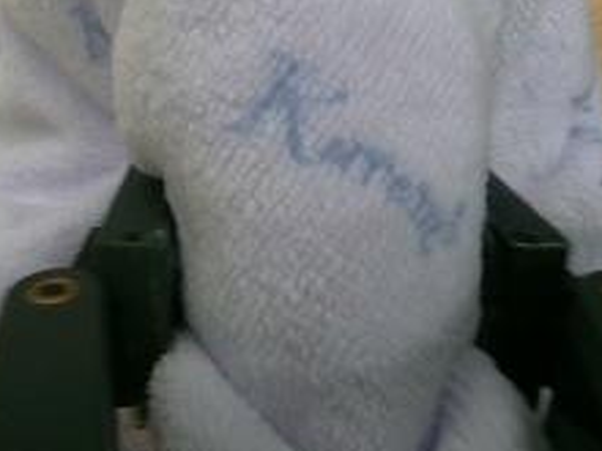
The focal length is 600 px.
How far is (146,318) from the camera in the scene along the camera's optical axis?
0.08 meters

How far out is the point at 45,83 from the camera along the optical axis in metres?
0.11

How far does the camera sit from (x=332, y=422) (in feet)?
0.25

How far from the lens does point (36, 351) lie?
2.41 inches

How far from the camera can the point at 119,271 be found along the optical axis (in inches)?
2.95

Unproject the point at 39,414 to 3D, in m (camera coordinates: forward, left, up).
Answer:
(0.054, 0.024, -0.017)

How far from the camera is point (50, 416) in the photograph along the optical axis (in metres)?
0.05

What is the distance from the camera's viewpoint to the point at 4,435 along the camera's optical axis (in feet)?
0.17

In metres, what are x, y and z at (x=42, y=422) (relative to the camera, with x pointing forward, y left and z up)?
(0.053, 0.024, -0.018)

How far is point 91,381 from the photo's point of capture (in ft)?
0.19

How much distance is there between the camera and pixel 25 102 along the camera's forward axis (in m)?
0.11
